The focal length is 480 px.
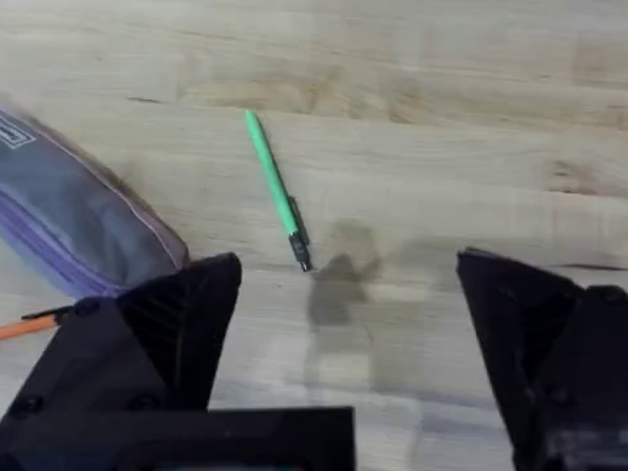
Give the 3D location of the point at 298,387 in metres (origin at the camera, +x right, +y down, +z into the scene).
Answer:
(-0.012, 0.125, 0.396)

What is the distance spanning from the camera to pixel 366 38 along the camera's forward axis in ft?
1.344

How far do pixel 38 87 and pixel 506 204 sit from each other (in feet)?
1.395

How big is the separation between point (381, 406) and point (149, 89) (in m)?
0.337

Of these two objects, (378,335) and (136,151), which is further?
(136,151)

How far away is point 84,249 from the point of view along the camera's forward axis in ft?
1.131

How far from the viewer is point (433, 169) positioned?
39.3 centimetres

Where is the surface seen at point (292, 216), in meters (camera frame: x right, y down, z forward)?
(-0.017, -0.016, 0.400)

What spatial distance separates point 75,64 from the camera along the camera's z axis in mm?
444

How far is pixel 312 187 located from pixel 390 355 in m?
0.153

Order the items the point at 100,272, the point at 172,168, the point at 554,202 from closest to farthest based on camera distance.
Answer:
1. the point at 100,272
2. the point at 554,202
3. the point at 172,168

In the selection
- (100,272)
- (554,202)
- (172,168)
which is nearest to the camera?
(100,272)

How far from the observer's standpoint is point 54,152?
0.395m

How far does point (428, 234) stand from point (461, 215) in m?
0.031

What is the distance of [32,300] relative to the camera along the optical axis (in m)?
0.432

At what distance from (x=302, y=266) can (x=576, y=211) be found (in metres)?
0.227

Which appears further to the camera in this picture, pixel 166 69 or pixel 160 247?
pixel 166 69

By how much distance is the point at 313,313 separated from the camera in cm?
39.8

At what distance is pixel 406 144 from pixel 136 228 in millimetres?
225

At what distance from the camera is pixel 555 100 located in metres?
0.384

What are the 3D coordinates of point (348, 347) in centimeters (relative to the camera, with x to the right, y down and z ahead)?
(2.9, 9.2, 39.2)

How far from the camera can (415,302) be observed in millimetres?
388
